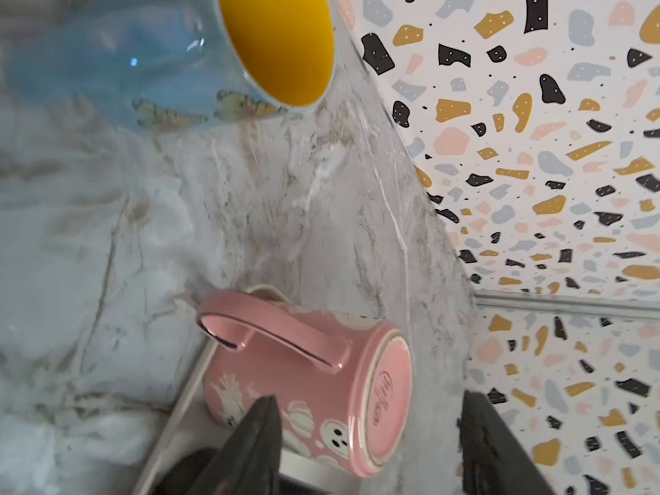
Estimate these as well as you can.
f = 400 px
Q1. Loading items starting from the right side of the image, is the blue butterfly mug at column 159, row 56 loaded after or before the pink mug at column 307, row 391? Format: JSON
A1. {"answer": "after"}

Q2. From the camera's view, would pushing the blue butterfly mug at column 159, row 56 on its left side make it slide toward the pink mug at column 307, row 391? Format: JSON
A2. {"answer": "yes"}

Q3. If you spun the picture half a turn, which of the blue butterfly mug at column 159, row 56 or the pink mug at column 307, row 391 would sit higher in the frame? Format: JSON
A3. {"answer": "the pink mug"}

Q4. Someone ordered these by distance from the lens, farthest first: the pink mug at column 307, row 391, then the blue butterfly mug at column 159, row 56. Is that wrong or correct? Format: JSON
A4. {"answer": "correct"}

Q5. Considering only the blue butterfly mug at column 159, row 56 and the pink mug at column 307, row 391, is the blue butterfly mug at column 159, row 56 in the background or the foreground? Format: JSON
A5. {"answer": "the foreground"}

